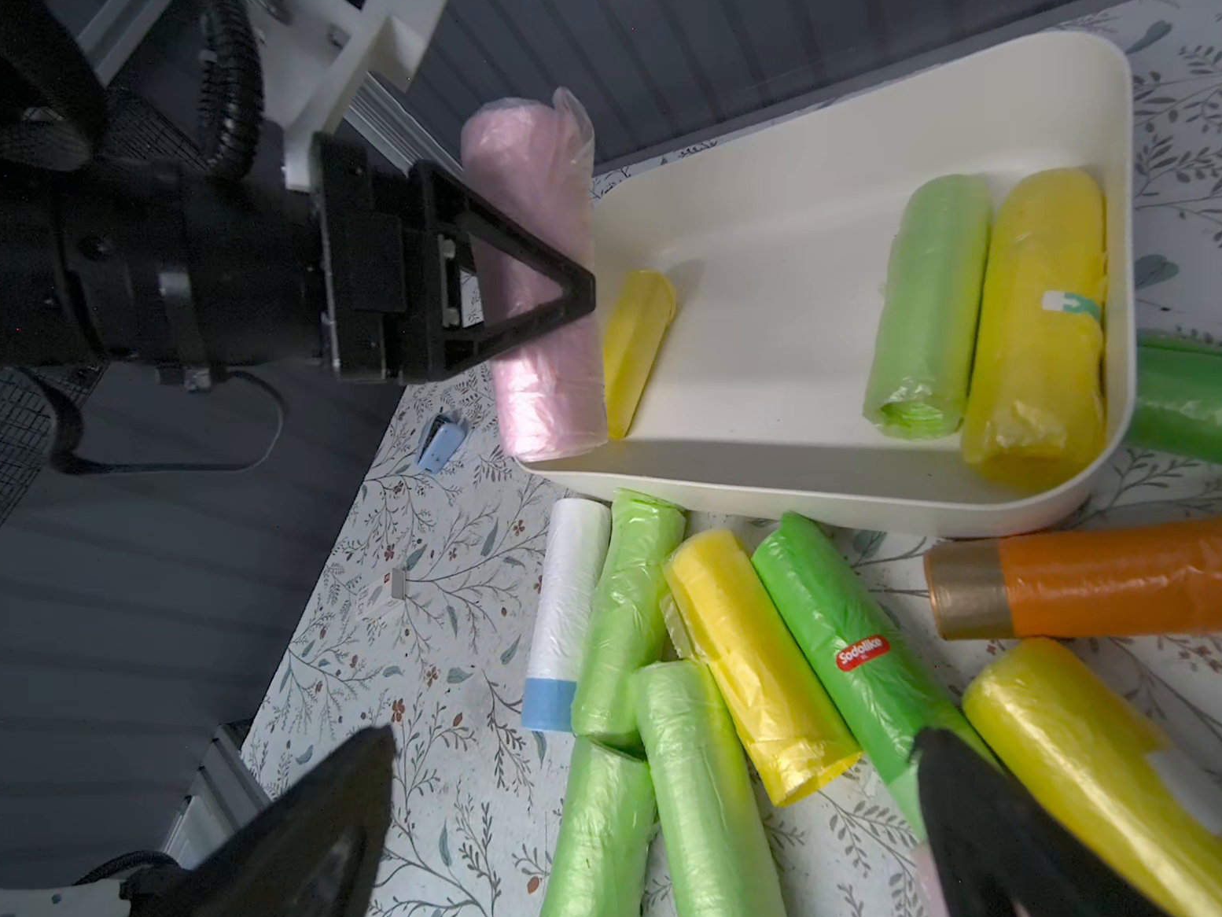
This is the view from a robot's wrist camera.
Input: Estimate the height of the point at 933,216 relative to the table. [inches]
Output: 2.0 inches
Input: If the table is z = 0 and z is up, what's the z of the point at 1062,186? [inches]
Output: 1.9 inches
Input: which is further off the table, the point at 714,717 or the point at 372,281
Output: The point at 372,281
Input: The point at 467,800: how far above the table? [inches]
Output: 0.0 inches
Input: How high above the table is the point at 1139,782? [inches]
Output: 1.7 inches
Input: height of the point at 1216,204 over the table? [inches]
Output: 0.0 inches
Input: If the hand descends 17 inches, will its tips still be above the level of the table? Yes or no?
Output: No
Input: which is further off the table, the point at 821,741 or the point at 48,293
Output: The point at 48,293
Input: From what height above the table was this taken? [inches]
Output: 12.3 inches
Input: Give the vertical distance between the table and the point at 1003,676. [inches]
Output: 1.6 inches
